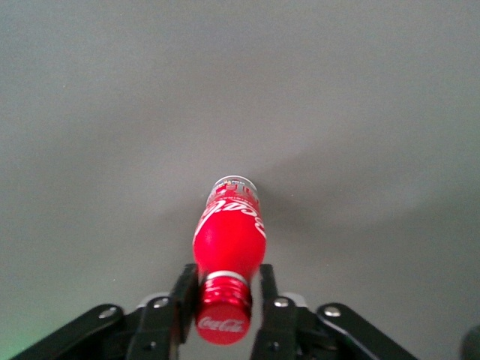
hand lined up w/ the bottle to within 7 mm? Nope.
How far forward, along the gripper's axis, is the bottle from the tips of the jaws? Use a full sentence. Only counting the approach direction, the bottle is forward of the fingertip plane by 18 mm.
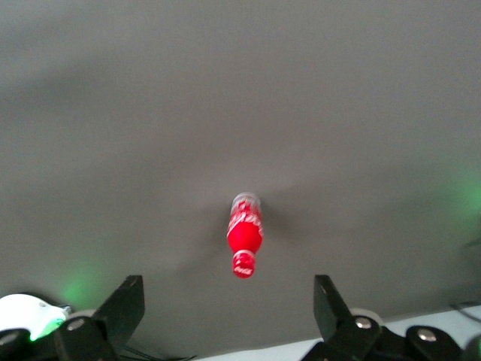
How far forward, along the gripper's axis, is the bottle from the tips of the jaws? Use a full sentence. Only counting the approach direction, the bottle is forward of the fingertip plane by 229 mm.
